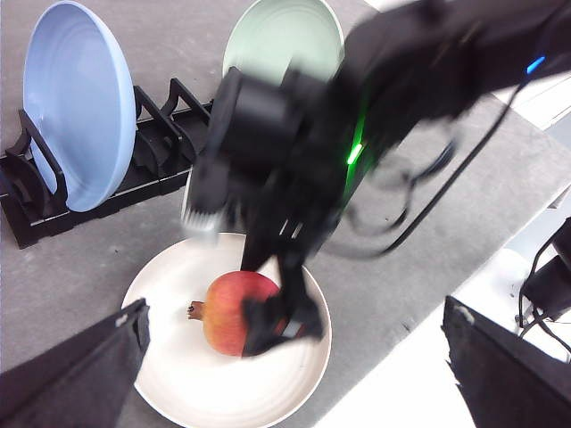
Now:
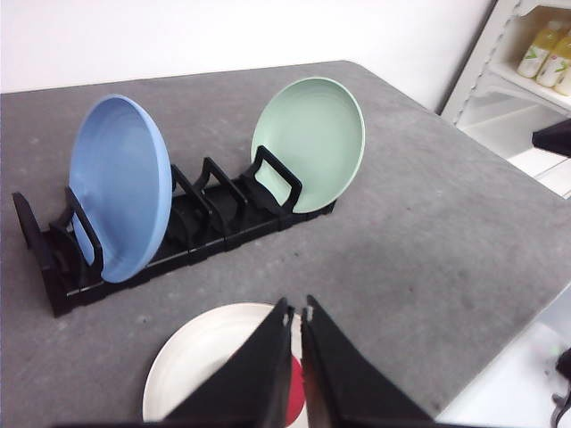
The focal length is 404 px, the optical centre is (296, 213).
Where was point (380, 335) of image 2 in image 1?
[355, 262]
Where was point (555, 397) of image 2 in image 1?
[517, 318]
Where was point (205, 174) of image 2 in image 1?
[173, 97]
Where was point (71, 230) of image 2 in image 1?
[30, 157]
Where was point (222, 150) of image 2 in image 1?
[191, 73]
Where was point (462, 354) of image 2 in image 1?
[433, 278]
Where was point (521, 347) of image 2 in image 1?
[489, 271]
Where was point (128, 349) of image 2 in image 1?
[101, 279]
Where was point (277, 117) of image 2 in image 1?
[250, 35]
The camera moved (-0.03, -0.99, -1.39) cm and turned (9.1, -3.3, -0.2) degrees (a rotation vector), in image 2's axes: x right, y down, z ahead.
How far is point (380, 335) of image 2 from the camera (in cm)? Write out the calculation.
Same point in image 1: (355, 262)
Lens distortion: small
With the camera's turn undone = (355, 262) rotated by (-9.1, 3.3, 0.2) degrees = (381, 330)
Shift in y = 330 − 335 = -5 px, too small to triangulate
Depth ≈ 50.4 cm
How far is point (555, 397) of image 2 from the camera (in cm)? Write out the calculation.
Same point in image 1: (517, 318)
Lens distortion: small
With the camera's turn undone = (517, 318) rotated by (-9.1, 3.3, 0.2) degrees = (562, 396)
Shift in x = 562 − 555 = 7 px, too small to triangulate
Depth ≈ 49.2 cm
